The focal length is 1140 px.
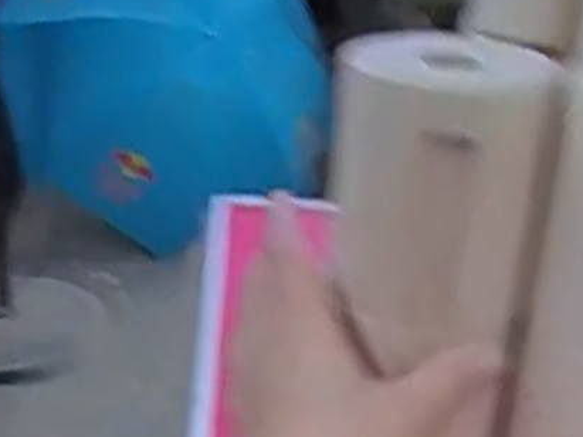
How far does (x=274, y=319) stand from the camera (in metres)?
0.428

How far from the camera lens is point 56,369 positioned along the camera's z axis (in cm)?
219.0

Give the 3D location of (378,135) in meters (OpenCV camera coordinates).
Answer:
(0.033, -0.032, 0.445)

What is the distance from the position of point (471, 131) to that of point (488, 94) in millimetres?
15

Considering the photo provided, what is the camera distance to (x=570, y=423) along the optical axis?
46.2 cm

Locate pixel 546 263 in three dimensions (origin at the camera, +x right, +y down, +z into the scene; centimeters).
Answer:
(10.0, 1.8, 46.4)

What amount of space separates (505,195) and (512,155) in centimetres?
1.6

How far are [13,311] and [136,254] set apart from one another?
1.668ft

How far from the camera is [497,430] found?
48.9 cm

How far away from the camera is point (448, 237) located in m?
0.448

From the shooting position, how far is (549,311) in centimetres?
46.2

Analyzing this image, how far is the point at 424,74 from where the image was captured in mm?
435

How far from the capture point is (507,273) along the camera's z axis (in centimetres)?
46.1

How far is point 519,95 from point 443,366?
0.106 metres

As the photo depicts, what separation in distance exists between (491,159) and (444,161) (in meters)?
0.017

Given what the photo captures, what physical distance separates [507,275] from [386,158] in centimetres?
6.8

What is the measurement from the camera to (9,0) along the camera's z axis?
2.713 metres

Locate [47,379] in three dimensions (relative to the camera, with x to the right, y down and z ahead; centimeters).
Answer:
(-47.0, 31.0, 214.5)
